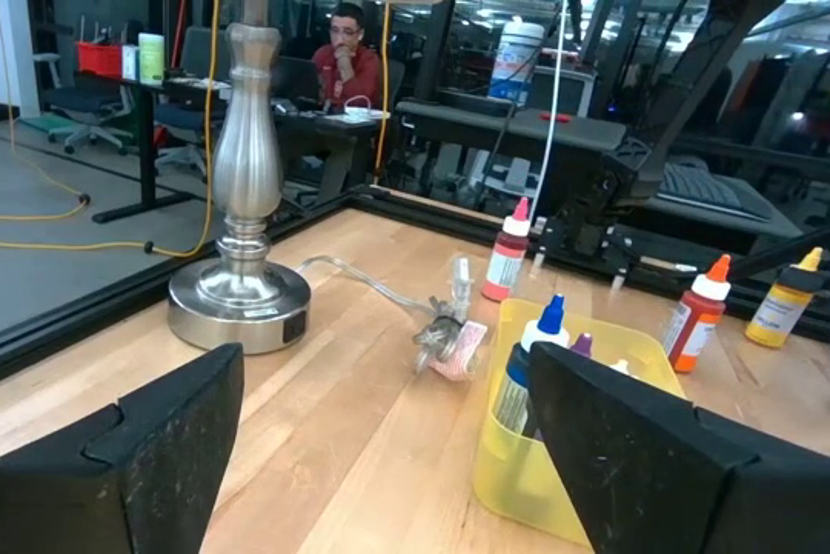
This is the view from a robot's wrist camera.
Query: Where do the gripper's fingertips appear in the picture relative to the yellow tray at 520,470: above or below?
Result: In the picture, the gripper's fingertips are above the yellow tray at 520,470.
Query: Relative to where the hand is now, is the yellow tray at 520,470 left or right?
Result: Easy: right.
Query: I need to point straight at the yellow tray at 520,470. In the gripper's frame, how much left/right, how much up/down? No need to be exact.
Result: Move 8 centimeters right and 13 centimeters down.
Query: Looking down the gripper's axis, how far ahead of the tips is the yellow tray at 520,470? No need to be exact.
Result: Close to 12 centimeters.
